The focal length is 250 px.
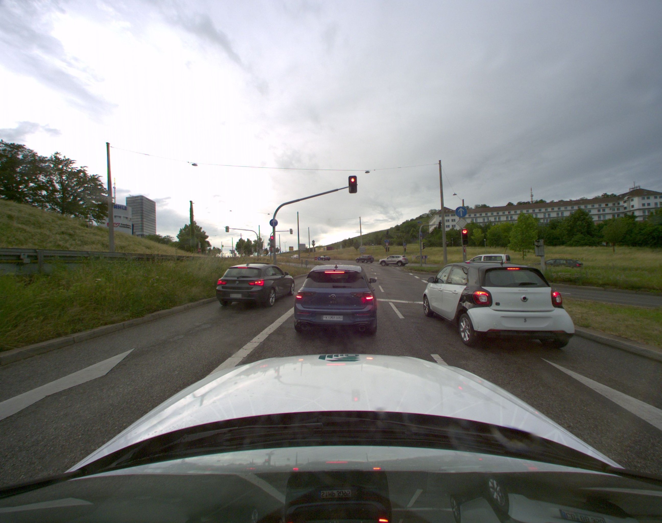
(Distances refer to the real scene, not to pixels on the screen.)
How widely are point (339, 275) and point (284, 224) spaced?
46.5 ft

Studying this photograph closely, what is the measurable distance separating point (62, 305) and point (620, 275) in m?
23.8

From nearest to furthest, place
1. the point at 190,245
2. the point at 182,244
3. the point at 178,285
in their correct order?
the point at 178,285 < the point at 190,245 < the point at 182,244

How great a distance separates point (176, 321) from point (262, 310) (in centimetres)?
224

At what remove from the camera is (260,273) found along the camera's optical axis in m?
7.95

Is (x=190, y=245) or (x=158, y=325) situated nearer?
(x=158, y=325)

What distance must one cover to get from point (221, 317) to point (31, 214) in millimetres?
34285

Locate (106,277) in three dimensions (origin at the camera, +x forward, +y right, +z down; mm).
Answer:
(6901, -6382, 468)

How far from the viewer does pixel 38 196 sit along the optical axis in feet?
111

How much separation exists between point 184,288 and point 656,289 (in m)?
22.1

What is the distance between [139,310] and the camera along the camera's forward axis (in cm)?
625

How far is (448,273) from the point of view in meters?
5.63

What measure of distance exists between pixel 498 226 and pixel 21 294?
306ft

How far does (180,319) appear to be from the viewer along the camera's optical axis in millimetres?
6557

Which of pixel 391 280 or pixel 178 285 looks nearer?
pixel 178 285

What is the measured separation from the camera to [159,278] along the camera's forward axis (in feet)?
28.5

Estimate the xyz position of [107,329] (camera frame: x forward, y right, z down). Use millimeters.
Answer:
(5229, -4814, 1452)

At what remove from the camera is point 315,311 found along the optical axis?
186 inches

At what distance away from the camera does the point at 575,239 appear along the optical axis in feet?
226

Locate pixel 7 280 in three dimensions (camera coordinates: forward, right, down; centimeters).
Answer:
(481, -638, 38)

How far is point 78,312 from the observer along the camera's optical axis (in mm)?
5187

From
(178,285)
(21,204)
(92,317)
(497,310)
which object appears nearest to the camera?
(497,310)

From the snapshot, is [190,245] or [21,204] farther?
[190,245]
